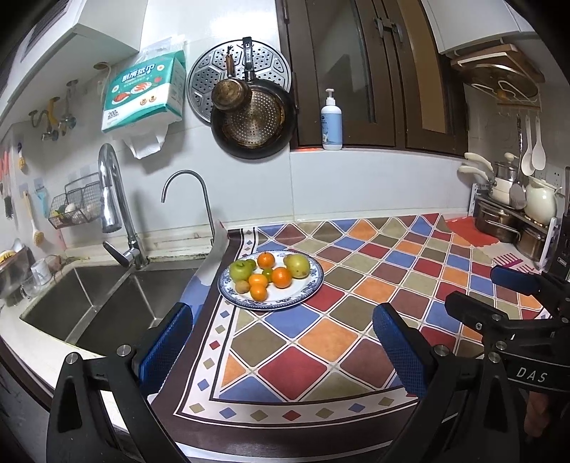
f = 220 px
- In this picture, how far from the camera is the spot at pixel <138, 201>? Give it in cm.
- about 60.6 centimetres
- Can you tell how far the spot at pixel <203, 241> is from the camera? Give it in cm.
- about 65.6 centimetres
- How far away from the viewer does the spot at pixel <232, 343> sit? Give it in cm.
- about 30.9 centimetres
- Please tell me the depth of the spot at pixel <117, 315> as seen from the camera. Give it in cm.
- about 38.8 centimetres
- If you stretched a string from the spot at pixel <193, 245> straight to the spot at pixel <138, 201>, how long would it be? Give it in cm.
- about 25.2 centimetres
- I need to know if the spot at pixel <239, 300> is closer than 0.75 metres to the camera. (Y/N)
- Y
